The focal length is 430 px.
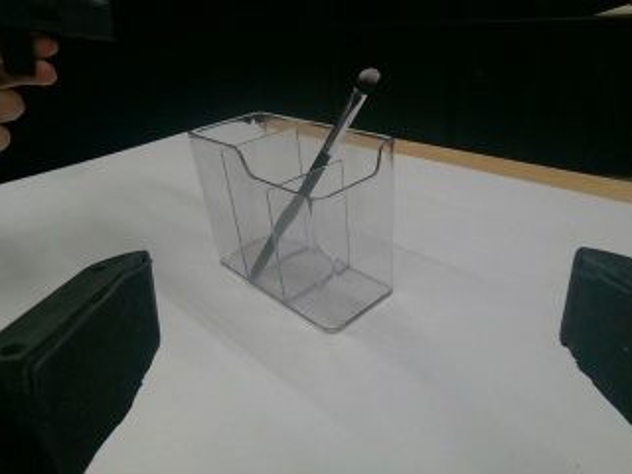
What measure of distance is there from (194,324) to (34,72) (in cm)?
21.1

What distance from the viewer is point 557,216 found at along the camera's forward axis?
34.7 cm

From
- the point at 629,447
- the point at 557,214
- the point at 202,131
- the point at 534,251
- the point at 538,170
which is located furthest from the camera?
the point at 538,170

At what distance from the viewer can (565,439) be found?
0.180m

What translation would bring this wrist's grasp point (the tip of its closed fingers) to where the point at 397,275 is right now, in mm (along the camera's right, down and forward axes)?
(46, 20, 183)

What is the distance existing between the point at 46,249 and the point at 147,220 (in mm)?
85

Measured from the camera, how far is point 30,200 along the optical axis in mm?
466

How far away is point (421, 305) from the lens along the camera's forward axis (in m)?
0.266

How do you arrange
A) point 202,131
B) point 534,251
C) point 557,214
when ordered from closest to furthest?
point 202,131
point 534,251
point 557,214

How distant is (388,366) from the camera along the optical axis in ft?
0.738

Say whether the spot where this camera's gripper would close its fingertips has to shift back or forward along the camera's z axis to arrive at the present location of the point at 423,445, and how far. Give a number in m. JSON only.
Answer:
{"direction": "forward", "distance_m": 0.072}

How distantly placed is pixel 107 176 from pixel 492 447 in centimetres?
49.0

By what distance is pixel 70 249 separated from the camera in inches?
14.35

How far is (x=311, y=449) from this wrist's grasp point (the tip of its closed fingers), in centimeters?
11.5

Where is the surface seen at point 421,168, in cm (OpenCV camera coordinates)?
(11.4, -7.4, 46.4)

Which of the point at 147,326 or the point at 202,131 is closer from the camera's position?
the point at 147,326

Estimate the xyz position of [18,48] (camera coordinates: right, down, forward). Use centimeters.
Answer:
(-20.1, -12.8, 29.0)

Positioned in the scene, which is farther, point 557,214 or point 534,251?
point 557,214

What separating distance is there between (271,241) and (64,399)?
195mm

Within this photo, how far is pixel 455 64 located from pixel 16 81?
4.071 ft

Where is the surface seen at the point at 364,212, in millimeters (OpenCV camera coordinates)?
(26, -13, 230)

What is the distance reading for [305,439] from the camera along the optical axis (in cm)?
19.2

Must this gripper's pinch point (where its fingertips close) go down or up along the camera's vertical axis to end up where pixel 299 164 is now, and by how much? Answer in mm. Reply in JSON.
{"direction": "up", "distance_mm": 56}

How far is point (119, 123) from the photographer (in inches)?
28.94

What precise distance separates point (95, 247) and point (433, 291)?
27.7cm

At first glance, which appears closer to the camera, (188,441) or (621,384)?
(621,384)

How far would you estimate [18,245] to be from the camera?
375 millimetres
